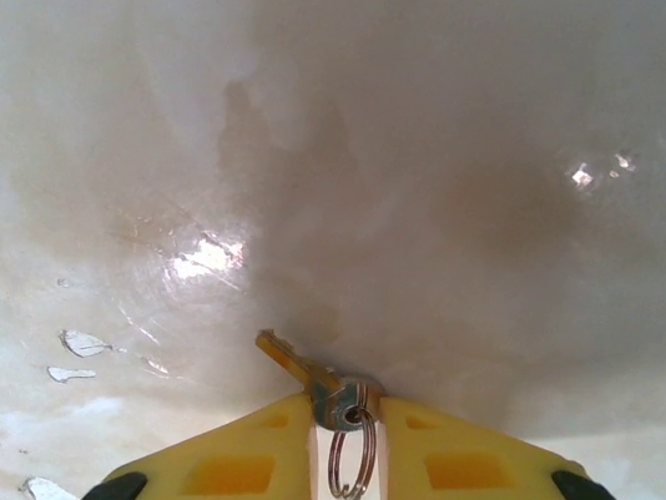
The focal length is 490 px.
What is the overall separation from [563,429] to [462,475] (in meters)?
0.027

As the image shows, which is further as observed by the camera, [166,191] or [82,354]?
[82,354]

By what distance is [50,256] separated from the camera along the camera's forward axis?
0.278 feet

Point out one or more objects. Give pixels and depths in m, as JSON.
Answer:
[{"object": "brassy-silver key", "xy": [293, 362], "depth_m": 0.087}]

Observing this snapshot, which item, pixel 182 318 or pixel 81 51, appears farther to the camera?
pixel 182 318

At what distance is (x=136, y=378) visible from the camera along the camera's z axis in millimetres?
98

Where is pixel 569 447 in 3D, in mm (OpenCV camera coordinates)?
(44, 37, 90)

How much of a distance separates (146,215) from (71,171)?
0.013 meters

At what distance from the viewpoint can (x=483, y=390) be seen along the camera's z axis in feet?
0.283

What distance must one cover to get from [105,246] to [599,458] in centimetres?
9.7

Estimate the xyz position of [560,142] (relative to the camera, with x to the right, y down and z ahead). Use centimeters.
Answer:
(3.0, -1.4, 6.2)

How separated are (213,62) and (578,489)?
0.071m

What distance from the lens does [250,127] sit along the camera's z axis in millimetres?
68

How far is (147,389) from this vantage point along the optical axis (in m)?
0.099

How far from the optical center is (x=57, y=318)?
0.303 feet

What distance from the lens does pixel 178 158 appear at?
0.235 feet

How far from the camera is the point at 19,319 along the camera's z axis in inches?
3.70
